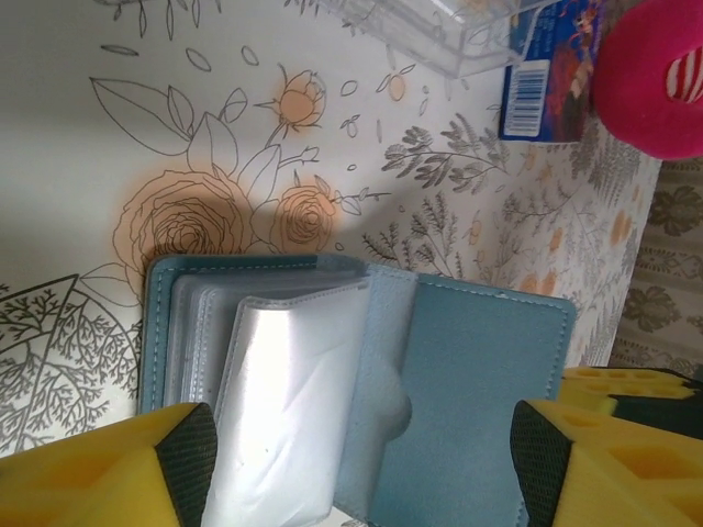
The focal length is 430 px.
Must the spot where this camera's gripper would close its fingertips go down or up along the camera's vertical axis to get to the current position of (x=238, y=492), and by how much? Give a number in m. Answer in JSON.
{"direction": "down", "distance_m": 0.033}

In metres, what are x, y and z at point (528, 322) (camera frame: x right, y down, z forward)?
(0.055, 0.018, 0.134)

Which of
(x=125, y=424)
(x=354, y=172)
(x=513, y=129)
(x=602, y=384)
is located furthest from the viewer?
(x=513, y=129)

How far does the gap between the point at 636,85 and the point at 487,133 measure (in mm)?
137

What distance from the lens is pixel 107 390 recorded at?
0.114 meters

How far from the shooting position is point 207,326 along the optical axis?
111mm

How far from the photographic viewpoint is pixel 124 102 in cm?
10.1

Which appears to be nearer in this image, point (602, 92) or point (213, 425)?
point (213, 425)

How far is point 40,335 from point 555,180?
0.993 feet

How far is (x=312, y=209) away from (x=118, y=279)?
0.066 meters

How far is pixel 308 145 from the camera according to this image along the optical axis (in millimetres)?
142

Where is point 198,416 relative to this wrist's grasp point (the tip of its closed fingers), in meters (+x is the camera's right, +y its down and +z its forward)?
(-0.033, -0.004, -0.009)

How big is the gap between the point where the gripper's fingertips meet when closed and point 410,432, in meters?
0.073

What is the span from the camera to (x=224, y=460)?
4.69 inches

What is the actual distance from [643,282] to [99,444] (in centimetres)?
70.6

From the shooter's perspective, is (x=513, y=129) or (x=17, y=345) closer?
(x=17, y=345)

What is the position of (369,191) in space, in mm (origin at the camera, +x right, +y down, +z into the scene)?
(6, -29, 169)

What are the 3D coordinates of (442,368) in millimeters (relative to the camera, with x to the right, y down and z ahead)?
(30, 36, 149)

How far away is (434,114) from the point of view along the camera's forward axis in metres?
0.185

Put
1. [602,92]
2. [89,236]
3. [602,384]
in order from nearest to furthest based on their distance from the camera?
[89,236], [602,384], [602,92]

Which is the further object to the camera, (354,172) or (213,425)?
(354,172)

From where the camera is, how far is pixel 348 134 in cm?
15.4

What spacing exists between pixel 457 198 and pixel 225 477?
0.159m

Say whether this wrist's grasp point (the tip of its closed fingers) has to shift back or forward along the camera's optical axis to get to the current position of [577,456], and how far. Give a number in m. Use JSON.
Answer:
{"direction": "back", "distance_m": 0.027}

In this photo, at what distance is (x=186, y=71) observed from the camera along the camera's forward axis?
10.9 cm

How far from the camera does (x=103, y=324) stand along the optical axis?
0.361ft

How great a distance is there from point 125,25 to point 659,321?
2.318 feet
